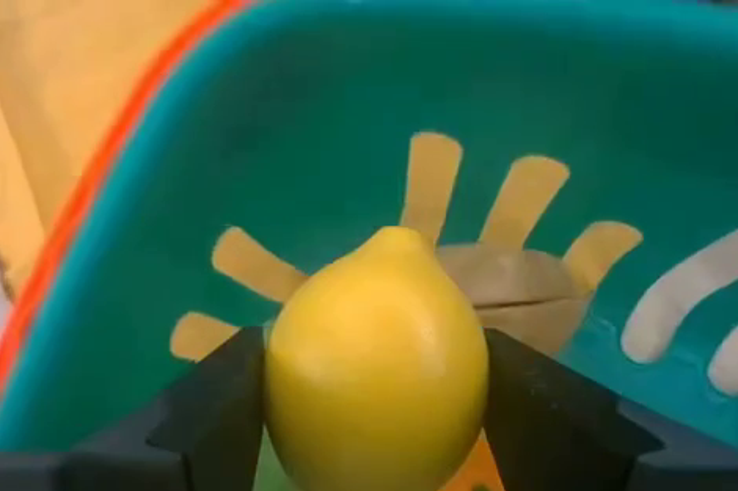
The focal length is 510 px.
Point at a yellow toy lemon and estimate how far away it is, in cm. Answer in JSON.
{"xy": [377, 350], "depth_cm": 8.3}
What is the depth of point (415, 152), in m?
0.136
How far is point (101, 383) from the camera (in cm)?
11.6
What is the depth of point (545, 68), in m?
0.102
